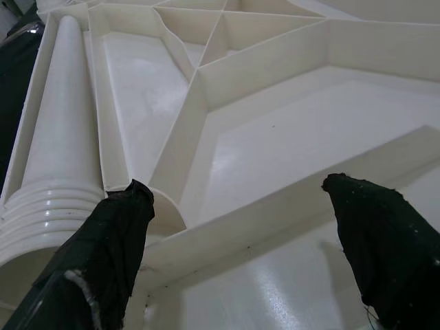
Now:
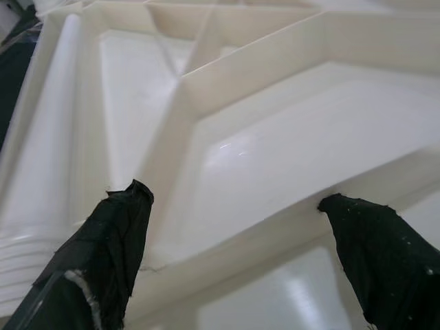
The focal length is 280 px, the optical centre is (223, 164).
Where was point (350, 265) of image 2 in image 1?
on the gripper
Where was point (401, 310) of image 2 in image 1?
on the gripper
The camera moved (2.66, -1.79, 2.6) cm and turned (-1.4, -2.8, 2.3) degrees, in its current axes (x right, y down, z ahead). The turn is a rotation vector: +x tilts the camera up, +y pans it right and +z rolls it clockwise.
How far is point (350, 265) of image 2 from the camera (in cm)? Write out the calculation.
Same point in image 1: it moves with the camera, so can't triangulate
Depth ≈ 8.4 cm
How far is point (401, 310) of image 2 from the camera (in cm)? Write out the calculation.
Same point in image 1: it moves with the camera, so can't triangulate
Depth ≈ 6.3 cm
